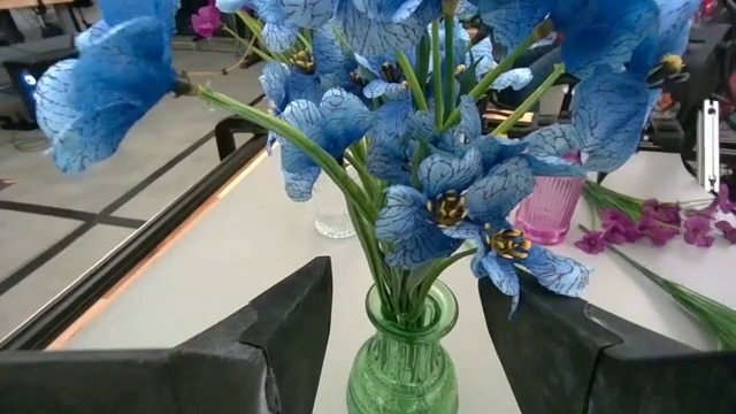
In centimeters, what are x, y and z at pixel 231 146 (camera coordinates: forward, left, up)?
(70.3, 26.5, 12.1)

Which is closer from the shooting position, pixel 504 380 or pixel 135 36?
pixel 135 36

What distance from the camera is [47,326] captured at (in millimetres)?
338

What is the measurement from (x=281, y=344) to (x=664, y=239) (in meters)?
0.541

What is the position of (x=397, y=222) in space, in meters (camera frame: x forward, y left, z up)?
(0.104, -0.007, -0.003)

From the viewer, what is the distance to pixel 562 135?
0.090 metres

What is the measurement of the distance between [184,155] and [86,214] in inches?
31.37

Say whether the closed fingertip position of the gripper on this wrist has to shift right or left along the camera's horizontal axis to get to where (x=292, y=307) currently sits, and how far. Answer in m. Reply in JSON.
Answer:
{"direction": "left", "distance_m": 0.026}

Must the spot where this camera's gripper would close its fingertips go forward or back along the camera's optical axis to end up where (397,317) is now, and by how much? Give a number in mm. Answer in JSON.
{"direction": "forward", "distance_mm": 78}

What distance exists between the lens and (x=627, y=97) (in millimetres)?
78

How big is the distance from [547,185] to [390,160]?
1.205 feet

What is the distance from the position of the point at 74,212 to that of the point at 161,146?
0.894m

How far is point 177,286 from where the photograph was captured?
397mm

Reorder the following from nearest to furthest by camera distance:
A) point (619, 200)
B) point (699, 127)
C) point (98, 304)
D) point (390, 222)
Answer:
1. point (390, 222)
2. point (98, 304)
3. point (619, 200)
4. point (699, 127)

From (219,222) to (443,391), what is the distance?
1.231 ft

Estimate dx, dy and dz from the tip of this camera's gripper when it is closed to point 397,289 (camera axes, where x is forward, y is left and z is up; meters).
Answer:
(0.061, -0.002, -0.017)

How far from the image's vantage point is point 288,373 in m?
0.069

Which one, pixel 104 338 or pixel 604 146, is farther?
pixel 104 338

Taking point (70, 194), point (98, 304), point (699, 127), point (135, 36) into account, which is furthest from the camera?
point (70, 194)

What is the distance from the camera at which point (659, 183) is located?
1.900 ft

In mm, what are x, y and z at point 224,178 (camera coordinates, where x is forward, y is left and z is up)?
(566, 223, 48)

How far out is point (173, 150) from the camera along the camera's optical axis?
9.152 feet

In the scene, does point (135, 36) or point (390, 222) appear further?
point (390, 222)

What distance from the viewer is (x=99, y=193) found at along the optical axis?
7.448 ft

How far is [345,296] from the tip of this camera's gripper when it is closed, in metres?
0.294

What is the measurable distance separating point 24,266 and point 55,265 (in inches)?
5.42

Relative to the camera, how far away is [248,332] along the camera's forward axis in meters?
0.064
